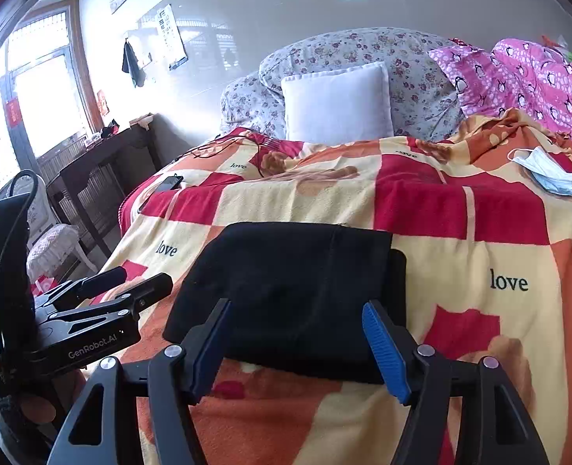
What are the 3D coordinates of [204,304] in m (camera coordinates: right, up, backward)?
(-0.077, -0.067, -0.211)

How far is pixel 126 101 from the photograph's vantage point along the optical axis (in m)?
1.567

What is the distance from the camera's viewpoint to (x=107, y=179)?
6.577 ft

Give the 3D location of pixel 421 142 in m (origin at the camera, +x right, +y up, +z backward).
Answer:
(0.353, 0.240, -0.531)

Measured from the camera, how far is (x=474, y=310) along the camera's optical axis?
0.160 m

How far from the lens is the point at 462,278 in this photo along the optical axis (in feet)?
0.646

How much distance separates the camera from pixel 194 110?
142.0 centimetres

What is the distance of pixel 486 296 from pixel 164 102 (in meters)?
2.000

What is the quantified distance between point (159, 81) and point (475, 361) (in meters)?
2.064

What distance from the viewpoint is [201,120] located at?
1.446m

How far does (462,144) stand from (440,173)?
0.171 metres

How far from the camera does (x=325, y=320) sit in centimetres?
16.7

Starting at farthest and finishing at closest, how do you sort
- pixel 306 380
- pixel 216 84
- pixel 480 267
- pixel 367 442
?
pixel 216 84 > pixel 480 267 > pixel 306 380 > pixel 367 442

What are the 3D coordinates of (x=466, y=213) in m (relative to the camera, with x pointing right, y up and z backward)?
(0.213, 0.025, -0.226)

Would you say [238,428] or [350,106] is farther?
[350,106]

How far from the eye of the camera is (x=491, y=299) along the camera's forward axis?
0.541 ft

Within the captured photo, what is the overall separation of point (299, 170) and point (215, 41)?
1243mm

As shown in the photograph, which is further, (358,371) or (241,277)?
(241,277)

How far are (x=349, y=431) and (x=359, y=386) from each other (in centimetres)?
4.2

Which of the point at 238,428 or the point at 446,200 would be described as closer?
the point at 238,428

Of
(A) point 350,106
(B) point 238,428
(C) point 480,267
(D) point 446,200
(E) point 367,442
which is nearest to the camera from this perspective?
(E) point 367,442

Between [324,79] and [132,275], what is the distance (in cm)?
81.7

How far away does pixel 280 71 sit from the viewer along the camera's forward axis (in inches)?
33.50
